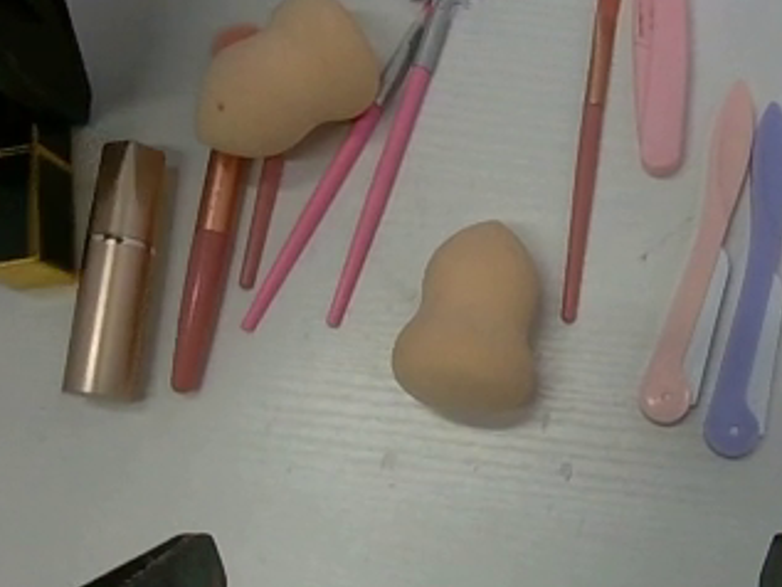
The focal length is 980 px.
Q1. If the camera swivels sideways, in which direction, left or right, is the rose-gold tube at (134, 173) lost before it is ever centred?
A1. right

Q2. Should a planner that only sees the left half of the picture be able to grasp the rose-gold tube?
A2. yes

